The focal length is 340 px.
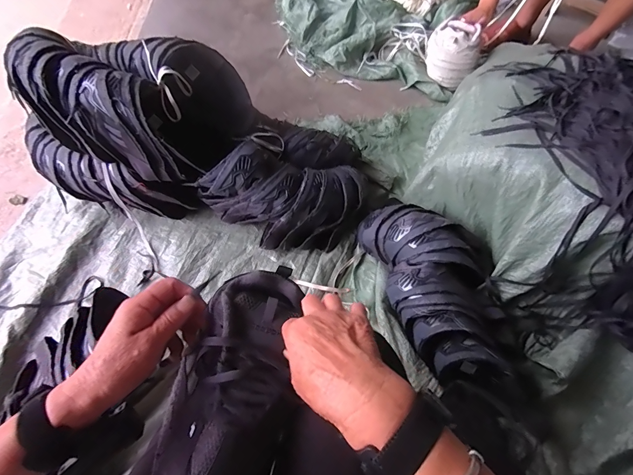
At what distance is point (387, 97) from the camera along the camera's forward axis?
3.929 feet

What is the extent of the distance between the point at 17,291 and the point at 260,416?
32.77 inches

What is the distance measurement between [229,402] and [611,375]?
829 mm

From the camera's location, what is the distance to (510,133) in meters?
0.712

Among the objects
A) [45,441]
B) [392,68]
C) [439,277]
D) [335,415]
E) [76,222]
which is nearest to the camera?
[335,415]

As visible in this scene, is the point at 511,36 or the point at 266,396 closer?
the point at 266,396

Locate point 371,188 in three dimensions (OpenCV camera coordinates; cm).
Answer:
(14.7, -13.3, 91.5)

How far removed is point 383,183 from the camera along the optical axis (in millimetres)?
975

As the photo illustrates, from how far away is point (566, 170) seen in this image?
0.639 meters

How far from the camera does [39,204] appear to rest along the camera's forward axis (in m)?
0.915

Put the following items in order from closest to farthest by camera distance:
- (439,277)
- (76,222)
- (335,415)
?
(335,415)
(439,277)
(76,222)

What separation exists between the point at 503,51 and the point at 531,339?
0.783 metres

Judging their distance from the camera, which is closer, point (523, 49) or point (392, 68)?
point (523, 49)

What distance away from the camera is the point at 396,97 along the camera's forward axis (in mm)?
1190

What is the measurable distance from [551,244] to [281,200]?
1.819 ft

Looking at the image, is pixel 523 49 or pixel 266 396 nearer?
pixel 266 396

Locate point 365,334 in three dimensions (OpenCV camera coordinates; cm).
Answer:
(4.0, 8.1, 28.3)

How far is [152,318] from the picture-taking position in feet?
1.018

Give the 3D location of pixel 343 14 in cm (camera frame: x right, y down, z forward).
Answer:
(9.5, -79.7, 118.1)

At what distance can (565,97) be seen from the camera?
703mm

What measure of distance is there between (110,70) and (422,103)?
3.112 feet

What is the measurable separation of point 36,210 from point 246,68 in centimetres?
83.3

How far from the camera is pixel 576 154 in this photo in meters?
0.639
